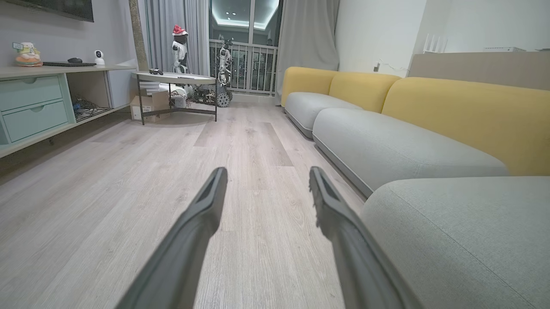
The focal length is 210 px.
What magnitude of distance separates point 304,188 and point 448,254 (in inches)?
32.15

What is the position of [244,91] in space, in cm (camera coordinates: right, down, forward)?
(-53.9, -105.0, 390.3)

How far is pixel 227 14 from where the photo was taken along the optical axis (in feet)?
11.676

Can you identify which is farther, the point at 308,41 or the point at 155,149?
the point at 308,41

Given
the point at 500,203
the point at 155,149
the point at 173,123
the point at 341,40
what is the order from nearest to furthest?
the point at 500,203 → the point at 155,149 → the point at 173,123 → the point at 341,40

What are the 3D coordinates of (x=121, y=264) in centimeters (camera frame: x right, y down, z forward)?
(-48.8, 37.8, 65.4)

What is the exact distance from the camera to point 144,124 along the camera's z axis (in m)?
2.014

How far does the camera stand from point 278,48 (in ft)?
11.536

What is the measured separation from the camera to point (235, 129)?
83.51 inches

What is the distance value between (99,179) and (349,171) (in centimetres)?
138.1

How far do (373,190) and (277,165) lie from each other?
631 mm

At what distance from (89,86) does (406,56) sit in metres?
2.860

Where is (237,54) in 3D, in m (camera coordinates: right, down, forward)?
(-0.636, -1.660, 3.714)

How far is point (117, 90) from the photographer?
5.827ft

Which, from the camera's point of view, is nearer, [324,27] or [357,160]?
[357,160]

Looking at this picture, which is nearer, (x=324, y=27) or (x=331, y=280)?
(x=331, y=280)

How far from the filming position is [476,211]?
45.8 cm

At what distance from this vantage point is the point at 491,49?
59.98 inches

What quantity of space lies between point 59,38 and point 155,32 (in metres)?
1.692

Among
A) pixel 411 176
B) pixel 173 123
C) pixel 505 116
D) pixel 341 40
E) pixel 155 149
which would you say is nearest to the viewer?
pixel 411 176

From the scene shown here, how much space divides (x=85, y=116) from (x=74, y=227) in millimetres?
1075

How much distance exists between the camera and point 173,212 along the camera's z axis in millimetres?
907

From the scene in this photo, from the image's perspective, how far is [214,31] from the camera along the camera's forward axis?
11.774 ft
